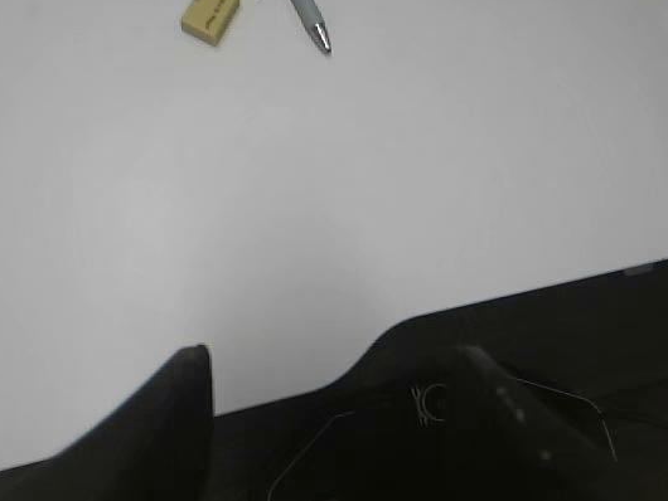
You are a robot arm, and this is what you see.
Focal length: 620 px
1. How far does the spot at pixel (233, 86) lie from the point of view of this shot?
Depth: 34.0 centimeters.
2. Please tell me the depth of the spot at pixel (124, 16) as seen from the camera.
About 33.7 centimeters from the camera.
3. What's the z-distance of the spot at pixel (138, 18) from the camera?
I'd say 33.9 centimeters.
4. Find the distance between the spot at pixel (95, 174) and the camera.
It's roughly 32.0 centimeters from the lens.
5. Please verify whether the lens is less than 20 centimeters from the spot at pixel (153, 191).
No
6. Which has more distance from the camera: the spot at pixel (13, 180) or the spot at pixel (596, 369)?
The spot at pixel (596, 369) sits farther back.
7. Checking: how far is the spot at pixel (124, 16) from the spot at pixel (153, 191)?
The distance is about 10.2 centimeters.
